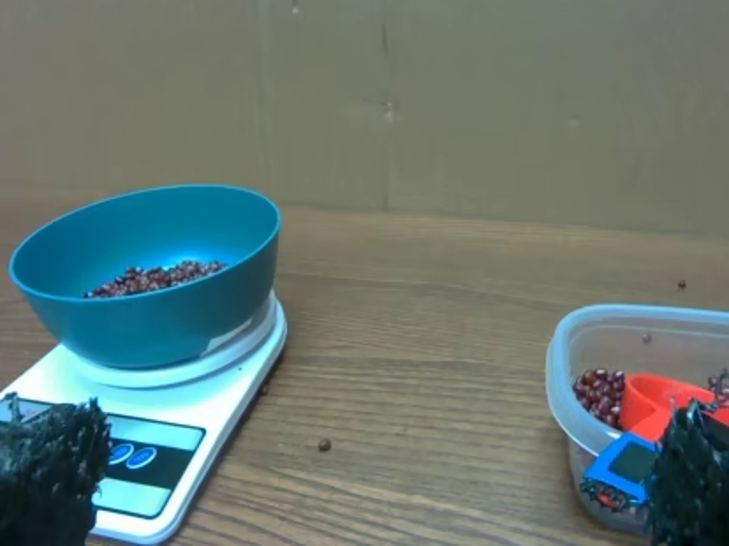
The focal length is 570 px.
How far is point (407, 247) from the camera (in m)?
0.572
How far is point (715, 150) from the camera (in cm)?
54.2
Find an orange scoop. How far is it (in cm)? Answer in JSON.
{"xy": [659, 395], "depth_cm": 30.3}
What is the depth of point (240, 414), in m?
0.345
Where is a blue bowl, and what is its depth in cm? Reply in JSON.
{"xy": [154, 228], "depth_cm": 44.8}
